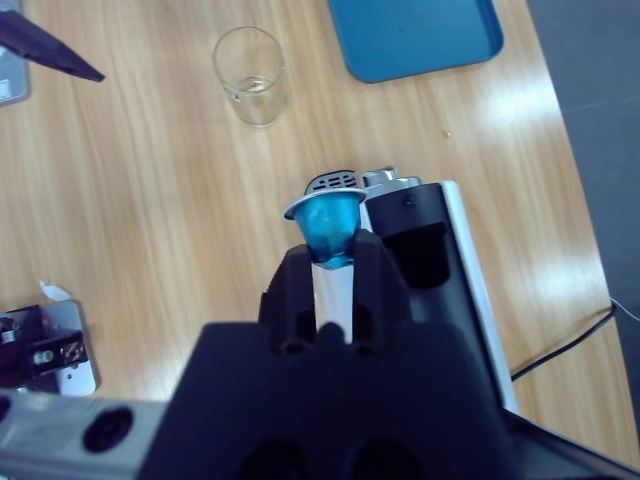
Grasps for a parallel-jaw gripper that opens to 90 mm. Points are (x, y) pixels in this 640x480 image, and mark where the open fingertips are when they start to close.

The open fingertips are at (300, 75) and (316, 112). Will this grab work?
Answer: No

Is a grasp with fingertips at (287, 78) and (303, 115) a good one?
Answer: No

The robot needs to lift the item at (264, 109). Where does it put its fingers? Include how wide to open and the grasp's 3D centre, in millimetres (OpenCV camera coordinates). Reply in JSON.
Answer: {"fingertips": [[213, 99], [294, 89]], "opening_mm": 89, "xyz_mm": [-81, -175, 325]}

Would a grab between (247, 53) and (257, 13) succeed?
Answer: Yes

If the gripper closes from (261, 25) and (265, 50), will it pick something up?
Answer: Yes

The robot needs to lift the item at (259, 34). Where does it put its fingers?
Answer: [[219, 53], [264, 23]]

